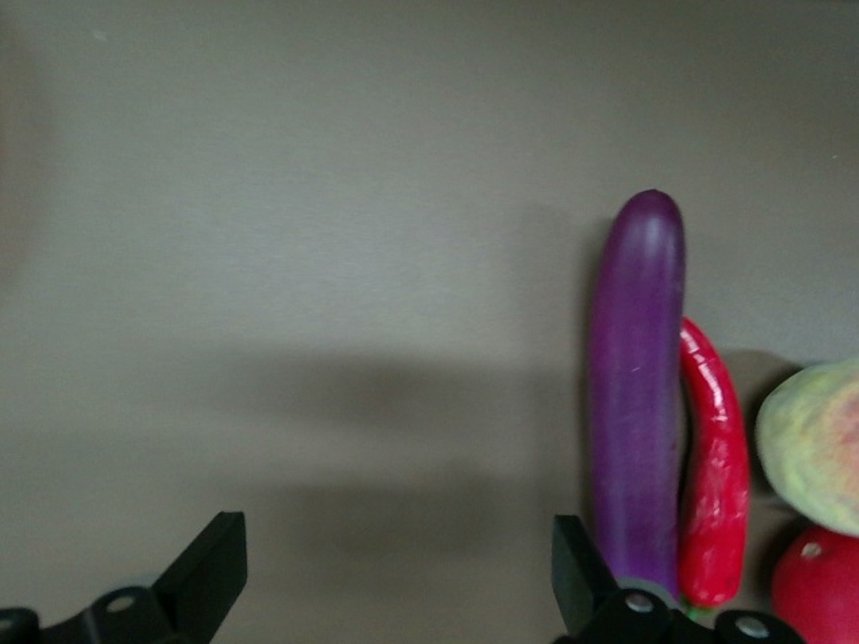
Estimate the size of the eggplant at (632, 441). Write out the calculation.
Actual size ≈ 17.3 cm
Endpoints: (629, 576), (639, 194)
Apparent size = √((639 − 629)² + (576 − 194)²) = 382 px
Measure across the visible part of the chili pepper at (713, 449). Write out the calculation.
Actual size ≈ 12.1 cm
Endpoints: (712, 607), (715, 352)
Apparent size = √((715 − 712)² + (607 − 352)²) = 255 px
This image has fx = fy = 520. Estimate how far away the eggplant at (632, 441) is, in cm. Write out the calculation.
Depth = focal length × actual size ÷ apparent size = 520 × 17.3 ÷ 382 = 23.5 cm
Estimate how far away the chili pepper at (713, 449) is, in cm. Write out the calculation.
Depth = focal length × actual size ÷ apparent size = 520 × 12.1 ÷ 255 = 24.7 cm
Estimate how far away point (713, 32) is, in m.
0.265
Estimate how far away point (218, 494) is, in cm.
24.2
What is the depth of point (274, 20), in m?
0.242
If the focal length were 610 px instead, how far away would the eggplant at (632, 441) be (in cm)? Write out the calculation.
Depth = focal length × actual size ÷ apparent size = 610 × 17.3 ÷ 382 = 27.6 cm
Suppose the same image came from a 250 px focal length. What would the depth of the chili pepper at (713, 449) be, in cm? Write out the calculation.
Depth = focal length × actual size ÷ apparent size = 250 × 12.1 ÷ 255 = 11.9 cm
